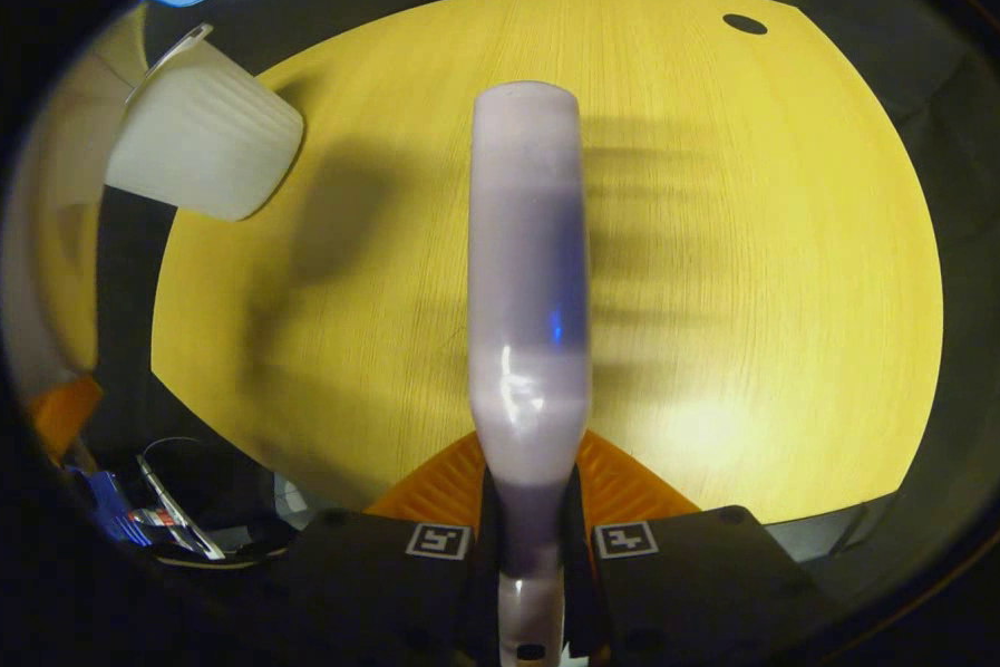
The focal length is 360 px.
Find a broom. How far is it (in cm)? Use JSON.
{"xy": [526, 262], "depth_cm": 9.4}
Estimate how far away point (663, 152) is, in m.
0.210
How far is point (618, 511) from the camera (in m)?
0.079
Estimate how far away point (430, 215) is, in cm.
24.0
